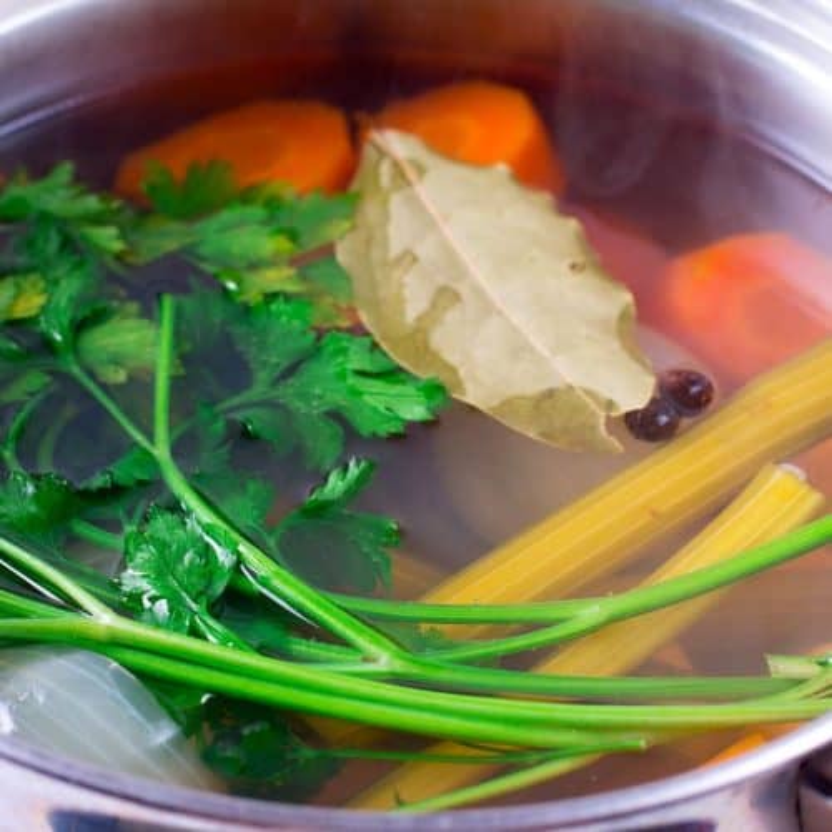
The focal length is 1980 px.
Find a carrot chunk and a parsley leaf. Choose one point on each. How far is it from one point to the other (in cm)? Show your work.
Carrot chunk: pixel (255, 147), depth: about 41.6 cm
Parsley leaf: pixel (248, 237), depth: about 37.4 cm
Gap in the image plane: about 2.3 cm
Depth gap = 41.6 - 37.4 = 4.2 cm
Distance = sqrt(gap in the image plane^2 + depth gap^2) = sqrt(2.3^2 + 4.2^2) = 4.8 cm
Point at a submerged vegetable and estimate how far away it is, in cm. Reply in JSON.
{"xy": [634, 636], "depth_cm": 32.4}
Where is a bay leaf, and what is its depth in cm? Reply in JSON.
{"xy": [490, 293], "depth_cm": 37.1}
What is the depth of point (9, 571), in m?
0.32
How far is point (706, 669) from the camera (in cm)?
32.5
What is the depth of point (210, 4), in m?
0.43
